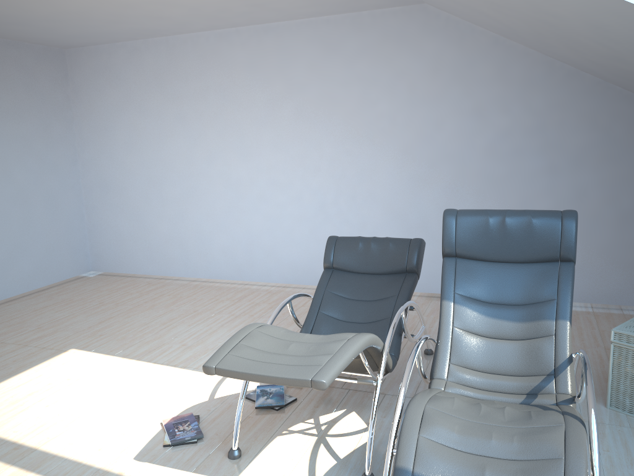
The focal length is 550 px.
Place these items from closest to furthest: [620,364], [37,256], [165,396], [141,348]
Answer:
[620,364], [165,396], [141,348], [37,256]

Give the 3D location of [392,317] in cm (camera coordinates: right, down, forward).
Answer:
(50, 52, 362)

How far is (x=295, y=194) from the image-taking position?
618cm

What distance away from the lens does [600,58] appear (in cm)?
389

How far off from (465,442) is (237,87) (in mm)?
4967

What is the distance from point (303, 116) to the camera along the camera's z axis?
5974 mm

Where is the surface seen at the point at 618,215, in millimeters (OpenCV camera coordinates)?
(2768, -202, 5036)

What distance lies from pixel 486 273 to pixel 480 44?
2.95 m

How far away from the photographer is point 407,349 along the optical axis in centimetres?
442

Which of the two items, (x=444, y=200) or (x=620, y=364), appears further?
(x=444, y=200)

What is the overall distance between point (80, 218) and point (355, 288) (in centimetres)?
481

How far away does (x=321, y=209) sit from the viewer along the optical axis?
6093 millimetres

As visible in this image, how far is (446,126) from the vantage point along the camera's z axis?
17.9ft

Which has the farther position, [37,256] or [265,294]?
[37,256]

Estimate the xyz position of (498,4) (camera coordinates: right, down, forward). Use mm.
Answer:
(1213, -1562, 3678)

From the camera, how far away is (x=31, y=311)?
19.3ft

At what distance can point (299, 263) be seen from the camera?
6.31 meters

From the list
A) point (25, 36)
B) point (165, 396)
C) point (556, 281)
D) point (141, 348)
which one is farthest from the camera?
point (25, 36)

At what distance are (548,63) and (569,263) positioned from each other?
275cm

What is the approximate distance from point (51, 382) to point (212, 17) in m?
3.72

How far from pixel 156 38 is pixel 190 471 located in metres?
5.19

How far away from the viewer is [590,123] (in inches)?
196

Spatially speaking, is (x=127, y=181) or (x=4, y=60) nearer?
(x=4, y=60)
